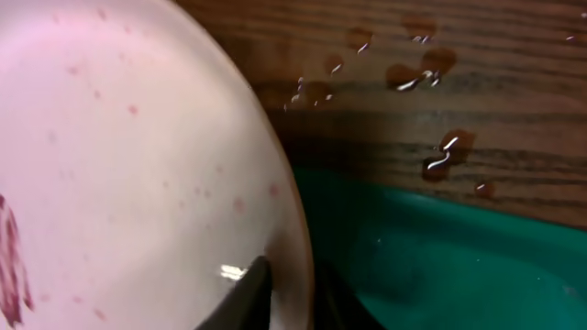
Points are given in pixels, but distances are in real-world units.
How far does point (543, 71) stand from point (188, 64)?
0.399 ft

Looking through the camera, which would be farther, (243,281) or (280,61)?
(280,61)

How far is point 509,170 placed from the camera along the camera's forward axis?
0.098 meters

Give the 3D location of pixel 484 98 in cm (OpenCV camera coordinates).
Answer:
(6.5, -2.2, 9.9)

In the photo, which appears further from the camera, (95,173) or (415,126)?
(95,173)

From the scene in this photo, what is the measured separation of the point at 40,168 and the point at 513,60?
0.203 meters

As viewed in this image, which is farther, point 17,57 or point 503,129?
point 17,57

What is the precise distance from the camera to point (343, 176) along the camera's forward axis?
0.108 meters

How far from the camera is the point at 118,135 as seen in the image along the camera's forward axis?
125mm

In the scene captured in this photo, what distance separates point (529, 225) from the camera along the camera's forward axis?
0.094 metres

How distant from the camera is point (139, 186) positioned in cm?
12.6

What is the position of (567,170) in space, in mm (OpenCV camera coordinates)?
(89, 2, 95)

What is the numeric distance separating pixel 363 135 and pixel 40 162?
0.151 m

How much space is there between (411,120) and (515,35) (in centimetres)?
4.3

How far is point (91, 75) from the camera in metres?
0.125

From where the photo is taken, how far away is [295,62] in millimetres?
112

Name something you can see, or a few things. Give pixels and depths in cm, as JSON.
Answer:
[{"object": "teal tray", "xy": [436, 247], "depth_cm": 10.0}]

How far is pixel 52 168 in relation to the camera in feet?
0.463
